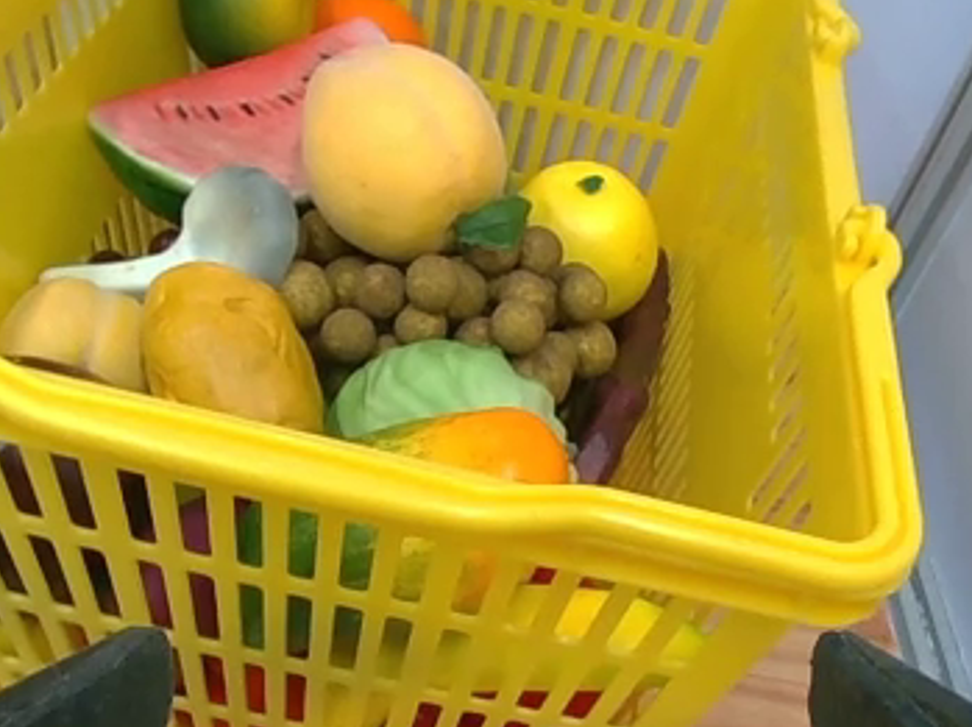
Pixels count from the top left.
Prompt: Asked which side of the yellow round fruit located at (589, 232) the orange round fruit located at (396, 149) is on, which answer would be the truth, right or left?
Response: left

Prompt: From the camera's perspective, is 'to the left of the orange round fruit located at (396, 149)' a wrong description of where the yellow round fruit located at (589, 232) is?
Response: yes

